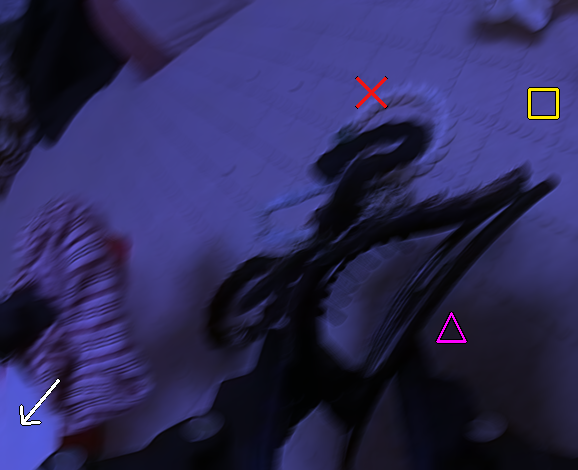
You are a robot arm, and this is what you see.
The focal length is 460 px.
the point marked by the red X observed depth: 25.9 cm
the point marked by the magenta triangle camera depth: 16.5 cm
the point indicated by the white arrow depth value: 36.8 cm
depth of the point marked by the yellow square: 17.6 cm
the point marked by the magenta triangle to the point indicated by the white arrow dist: 41.2 cm
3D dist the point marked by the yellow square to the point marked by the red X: 10.9 cm
